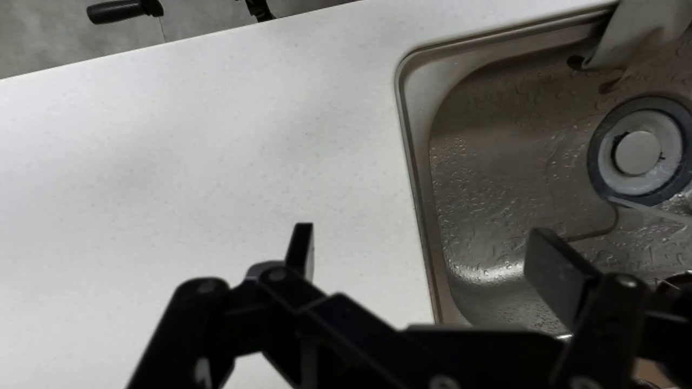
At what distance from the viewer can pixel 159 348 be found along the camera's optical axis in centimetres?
8.5

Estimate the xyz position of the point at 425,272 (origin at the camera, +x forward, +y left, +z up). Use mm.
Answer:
(475, -92, -91)

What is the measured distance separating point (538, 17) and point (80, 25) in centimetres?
128.5

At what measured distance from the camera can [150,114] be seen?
1.435 feet

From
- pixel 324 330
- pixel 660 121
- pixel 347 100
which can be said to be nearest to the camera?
pixel 324 330

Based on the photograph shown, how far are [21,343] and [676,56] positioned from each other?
3.321 ft

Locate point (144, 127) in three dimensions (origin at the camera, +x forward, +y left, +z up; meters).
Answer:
(0.440, 0.226, 0.076)

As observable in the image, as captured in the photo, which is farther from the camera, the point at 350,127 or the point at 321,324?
the point at 350,127

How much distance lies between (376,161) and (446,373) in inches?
15.05

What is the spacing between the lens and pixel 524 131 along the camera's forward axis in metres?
0.64

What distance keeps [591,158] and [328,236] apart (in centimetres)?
48.6

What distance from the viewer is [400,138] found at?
44.2 centimetres

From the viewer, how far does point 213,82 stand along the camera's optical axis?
43.1cm

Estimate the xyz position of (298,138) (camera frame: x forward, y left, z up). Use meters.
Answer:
(0.441, 0.055, 0.065)

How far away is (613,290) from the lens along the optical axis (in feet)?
0.36

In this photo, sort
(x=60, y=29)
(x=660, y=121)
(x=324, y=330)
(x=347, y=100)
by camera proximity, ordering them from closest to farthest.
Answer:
(x=324, y=330)
(x=347, y=100)
(x=660, y=121)
(x=60, y=29)

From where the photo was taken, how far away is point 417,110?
44.6 cm

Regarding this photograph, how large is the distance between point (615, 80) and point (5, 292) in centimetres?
90.3

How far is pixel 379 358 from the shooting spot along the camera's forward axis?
0.08m

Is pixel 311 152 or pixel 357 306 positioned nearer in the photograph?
pixel 357 306

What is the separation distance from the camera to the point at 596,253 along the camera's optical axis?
0.68m

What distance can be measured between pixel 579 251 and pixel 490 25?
1.485 ft

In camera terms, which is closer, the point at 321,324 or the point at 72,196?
the point at 321,324
